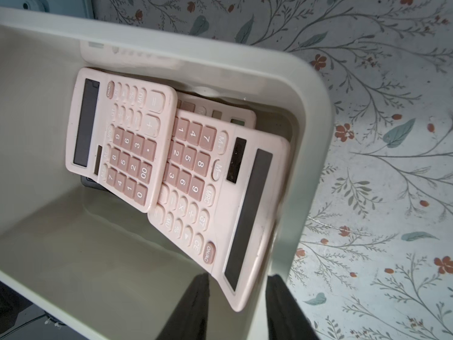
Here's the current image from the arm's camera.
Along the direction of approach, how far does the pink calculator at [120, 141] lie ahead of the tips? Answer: about 14.0 centimetres
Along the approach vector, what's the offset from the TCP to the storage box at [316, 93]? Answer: about 3.8 centimetres
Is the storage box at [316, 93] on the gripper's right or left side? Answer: right
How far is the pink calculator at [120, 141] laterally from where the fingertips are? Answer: left by 12.6 centimetres
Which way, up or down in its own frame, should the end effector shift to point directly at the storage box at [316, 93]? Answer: up
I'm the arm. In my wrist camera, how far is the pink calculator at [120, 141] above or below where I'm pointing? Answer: up by 1.5 centimetres
